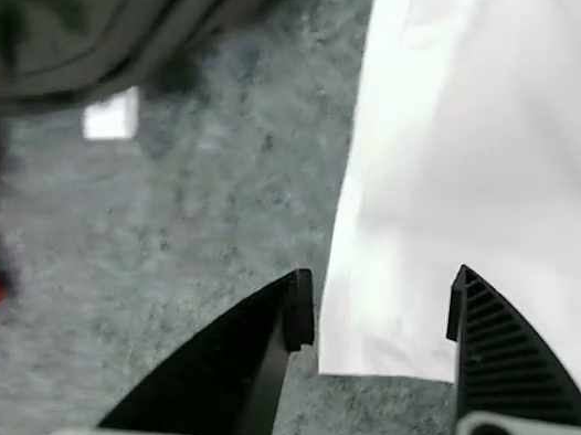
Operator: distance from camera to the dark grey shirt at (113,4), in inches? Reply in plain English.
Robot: The estimated depth of the dark grey shirt at (113,4) from the camera is 4.2 in.
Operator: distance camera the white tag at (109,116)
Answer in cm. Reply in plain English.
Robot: The distance from the camera to the white tag at (109,116) is 12.7 cm.
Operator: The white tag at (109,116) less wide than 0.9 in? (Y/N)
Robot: Y
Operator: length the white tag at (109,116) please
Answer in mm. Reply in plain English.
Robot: The longest side of the white tag at (109,116) is approximately 15 mm.
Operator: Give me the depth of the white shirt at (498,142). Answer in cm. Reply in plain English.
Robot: Looking through the camera, the white shirt at (498,142) is about 15.2 cm away.
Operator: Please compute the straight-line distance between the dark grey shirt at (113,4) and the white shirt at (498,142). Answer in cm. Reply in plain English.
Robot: The actual distance between the dark grey shirt at (113,4) and the white shirt at (498,142) is close to 10.9 cm.
